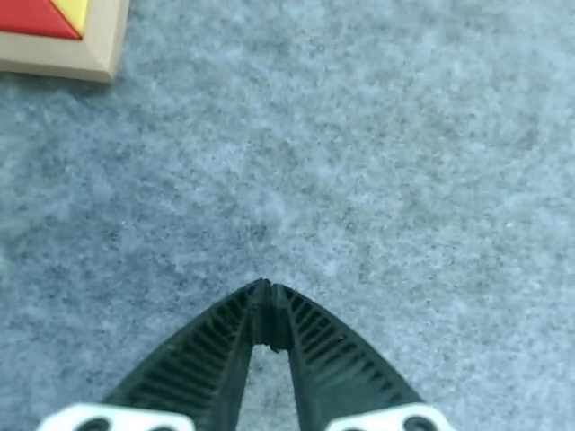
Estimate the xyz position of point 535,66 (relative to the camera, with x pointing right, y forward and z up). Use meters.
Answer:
(0.088, 0.149, 0.055)

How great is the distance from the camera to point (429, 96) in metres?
0.145

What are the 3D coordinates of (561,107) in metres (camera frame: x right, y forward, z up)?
(0.096, 0.148, 0.040)

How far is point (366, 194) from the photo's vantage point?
13.9 cm

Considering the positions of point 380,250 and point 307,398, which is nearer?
point 307,398

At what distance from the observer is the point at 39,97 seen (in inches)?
5.33

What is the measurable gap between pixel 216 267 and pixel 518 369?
0.106 meters

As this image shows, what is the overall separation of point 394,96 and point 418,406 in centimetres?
10.4

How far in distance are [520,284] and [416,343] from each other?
0.042 meters

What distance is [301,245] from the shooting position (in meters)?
0.136

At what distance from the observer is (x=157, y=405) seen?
0.078 meters

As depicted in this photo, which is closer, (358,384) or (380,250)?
(358,384)

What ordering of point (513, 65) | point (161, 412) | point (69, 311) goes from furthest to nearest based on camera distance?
point (513, 65) → point (69, 311) → point (161, 412)

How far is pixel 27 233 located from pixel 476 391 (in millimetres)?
154

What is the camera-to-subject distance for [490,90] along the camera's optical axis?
14.7cm

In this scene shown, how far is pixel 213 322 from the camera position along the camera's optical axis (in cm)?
10.3

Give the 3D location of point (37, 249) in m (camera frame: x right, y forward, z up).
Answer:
(-0.082, 0.129, -0.011)

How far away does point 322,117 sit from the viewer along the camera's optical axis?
0.141 meters

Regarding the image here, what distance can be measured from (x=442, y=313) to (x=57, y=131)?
14.2 centimetres

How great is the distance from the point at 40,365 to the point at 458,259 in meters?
0.138

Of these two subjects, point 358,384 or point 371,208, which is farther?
point 371,208

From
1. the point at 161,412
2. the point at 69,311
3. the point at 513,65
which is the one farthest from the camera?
the point at 513,65

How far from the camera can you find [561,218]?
0.143 m
